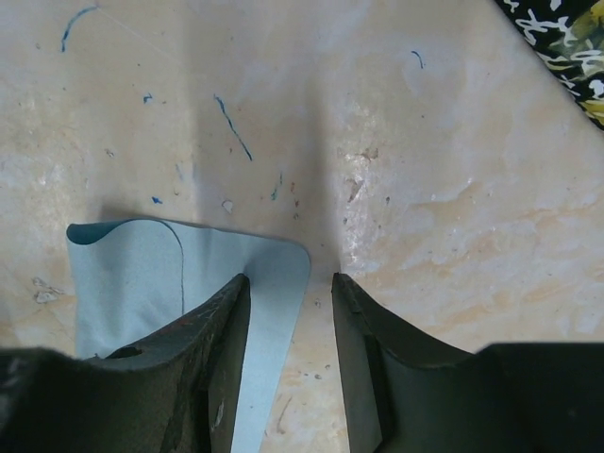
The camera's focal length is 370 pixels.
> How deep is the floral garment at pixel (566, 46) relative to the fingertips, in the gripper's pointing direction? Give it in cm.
3.6 cm.
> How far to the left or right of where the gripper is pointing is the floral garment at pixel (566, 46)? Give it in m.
Right 0.086 m.
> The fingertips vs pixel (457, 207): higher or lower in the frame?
Lower.
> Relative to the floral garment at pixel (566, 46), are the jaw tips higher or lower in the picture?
Lower.
